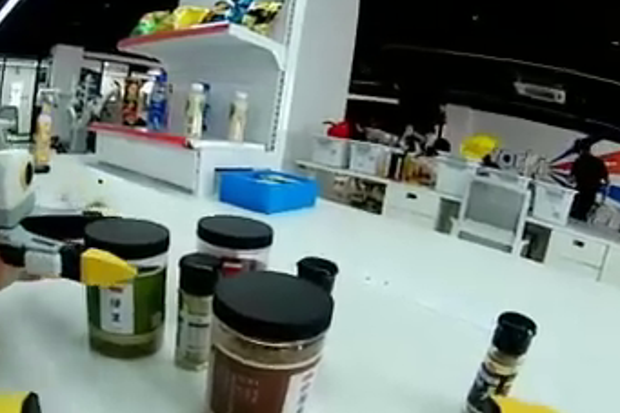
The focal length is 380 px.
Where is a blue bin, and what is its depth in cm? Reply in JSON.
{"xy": [257, 190], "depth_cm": 104.7}
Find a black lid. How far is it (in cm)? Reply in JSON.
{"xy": [270, 306], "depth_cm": 24.3}
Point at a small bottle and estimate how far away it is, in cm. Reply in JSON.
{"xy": [517, 330], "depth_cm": 26.7}
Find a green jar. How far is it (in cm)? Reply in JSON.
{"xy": [124, 315], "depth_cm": 33.3}
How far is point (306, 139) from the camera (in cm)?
330.5
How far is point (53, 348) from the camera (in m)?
0.331
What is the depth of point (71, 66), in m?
5.742
